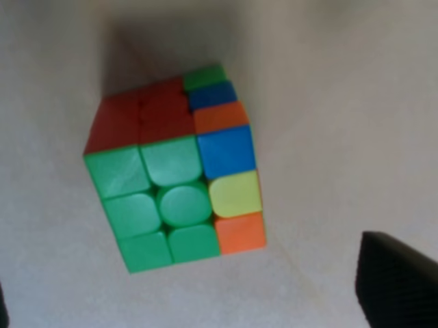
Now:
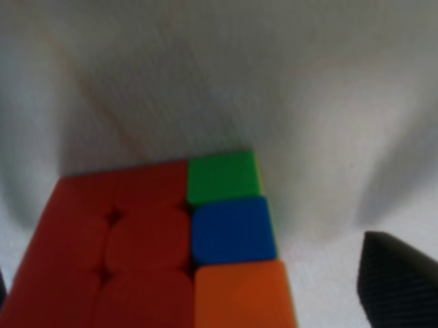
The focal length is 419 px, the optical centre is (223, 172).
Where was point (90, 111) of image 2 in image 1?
[118, 47]
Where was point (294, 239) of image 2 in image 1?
[260, 133]
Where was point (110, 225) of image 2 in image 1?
[138, 109]
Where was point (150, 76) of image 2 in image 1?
[152, 19]
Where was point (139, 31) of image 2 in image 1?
out of view
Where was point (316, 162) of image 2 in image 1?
[263, 70]
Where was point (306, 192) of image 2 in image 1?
[261, 94]
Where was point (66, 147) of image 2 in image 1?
[105, 75]
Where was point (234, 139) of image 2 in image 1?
[208, 57]
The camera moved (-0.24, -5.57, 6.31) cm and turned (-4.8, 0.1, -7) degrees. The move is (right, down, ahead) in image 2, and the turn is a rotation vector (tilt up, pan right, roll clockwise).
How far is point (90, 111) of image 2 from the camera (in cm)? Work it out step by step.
In image 1: (118, 47)
Lens distortion: small
Corrected for the turn = (118, 47) rotated by (4.8, -0.1, 7) degrees = (133, -5)
Shift in y = -5 - 111 = -116 px
Pixels from centre = -5 - 172 = -177 px
Depth = (focal length * move down - pixels from centre * move ahead) / shift = (419 * (-5.57) - (-177) * 6.31) / (-116) = (-2333.83 - (-1116.87)) / (-116) = -1216.96 / (-116) = 10.5 cm
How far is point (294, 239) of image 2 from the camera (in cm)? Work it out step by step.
In image 1: (260, 133)
Lens distortion: small
Corrected for the turn = (260, 133) rotated by (4.8, -0.1, 7) degrees = (266, 102)
Shift in y = 102 - 239 = -137 px
Pixels from centre = 102 - 172 = -70 px
Depth = (focal length * move down - pixels from centre * move ahead) / shift = (419 * (-5.57) - (-70) * 6.31) / (-137) = (-2333.83 - (-441.7)) / (-137) = -1892.13 / (-137) = 13.8 cm
